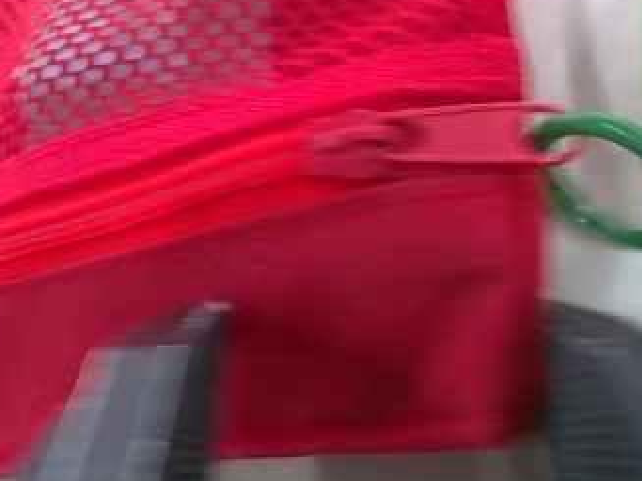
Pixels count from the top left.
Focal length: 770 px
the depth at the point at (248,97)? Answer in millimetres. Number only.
111
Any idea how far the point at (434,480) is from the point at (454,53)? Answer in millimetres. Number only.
56
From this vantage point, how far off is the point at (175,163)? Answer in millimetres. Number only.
108
